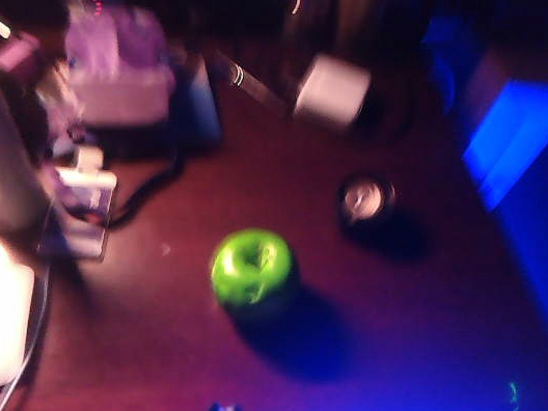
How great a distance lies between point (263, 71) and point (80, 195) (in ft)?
1.008

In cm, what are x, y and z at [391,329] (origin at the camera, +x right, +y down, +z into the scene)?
(11.4, 12.0, 45.4)

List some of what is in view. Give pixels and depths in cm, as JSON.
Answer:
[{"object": "green apple", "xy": [253, 268], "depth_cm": 40.4}]

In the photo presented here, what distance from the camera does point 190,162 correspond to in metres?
0.555

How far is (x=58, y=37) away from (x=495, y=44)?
24.62 inches

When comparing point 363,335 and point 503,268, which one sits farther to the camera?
point 503,268

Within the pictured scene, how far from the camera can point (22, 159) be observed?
0.432m

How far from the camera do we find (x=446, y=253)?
513 mm

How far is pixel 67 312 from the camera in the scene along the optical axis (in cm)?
43.2

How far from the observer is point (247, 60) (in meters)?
0.674

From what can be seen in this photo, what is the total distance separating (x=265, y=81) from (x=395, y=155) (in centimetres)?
20.4

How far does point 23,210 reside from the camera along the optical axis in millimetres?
463

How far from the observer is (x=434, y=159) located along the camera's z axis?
598 mm

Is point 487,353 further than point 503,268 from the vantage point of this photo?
No

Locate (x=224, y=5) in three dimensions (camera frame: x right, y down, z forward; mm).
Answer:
(-75, -301, 727)

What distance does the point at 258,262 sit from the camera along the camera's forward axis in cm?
41.0

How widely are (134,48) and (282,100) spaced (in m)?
0.197
